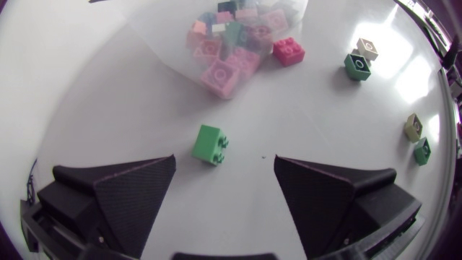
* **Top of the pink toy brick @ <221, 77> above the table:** 2.9cm
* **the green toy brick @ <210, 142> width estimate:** 2.5cm
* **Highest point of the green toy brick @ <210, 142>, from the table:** 3.1cm
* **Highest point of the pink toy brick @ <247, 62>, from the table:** 2.9cm
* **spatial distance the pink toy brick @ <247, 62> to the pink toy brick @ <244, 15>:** 9.4cm
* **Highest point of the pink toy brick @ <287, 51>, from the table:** 2.3cm
